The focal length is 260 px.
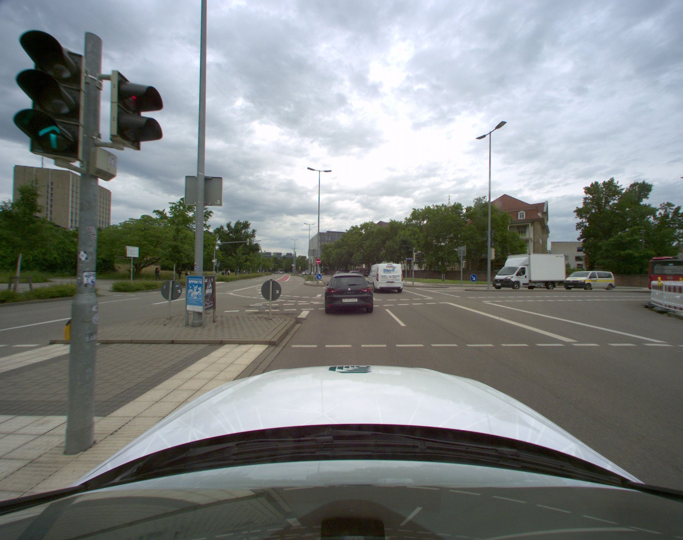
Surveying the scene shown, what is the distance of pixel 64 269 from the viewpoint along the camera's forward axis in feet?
102

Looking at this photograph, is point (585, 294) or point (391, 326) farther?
point (585, 294)

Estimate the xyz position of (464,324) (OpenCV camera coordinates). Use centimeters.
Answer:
(336, 158, 726)

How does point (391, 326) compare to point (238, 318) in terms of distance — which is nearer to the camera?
point (391, 326)

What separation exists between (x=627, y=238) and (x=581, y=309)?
5678 centimetres

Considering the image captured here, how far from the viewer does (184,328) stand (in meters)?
6.45

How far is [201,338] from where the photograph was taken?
17.9 feet

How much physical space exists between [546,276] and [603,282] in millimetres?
7782

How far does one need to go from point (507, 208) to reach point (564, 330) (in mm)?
73681

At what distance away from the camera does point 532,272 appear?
22.2m

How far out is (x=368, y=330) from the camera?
671 cm

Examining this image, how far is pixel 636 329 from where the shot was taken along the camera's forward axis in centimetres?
682

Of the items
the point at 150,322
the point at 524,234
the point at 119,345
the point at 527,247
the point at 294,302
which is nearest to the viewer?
the point at 119,345

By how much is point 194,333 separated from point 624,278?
70741 mm

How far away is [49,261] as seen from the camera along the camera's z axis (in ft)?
94.4

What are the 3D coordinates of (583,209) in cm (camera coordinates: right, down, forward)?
(5206, -1283, 5606)

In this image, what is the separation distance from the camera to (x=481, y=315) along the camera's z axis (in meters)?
8.78

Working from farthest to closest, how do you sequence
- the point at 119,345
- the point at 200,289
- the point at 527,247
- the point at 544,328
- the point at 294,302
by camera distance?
the point at 527,247 → the point at 294,302 → the point at 544,328 → the point at 200,289 → the point at 119,345

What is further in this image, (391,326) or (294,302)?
(294,302)

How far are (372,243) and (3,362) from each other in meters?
74.8

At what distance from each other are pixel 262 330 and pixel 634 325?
10.5 m

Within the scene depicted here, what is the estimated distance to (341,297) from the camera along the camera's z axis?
828cm

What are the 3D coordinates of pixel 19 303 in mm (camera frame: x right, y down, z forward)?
(-15338, 1596, 11984)
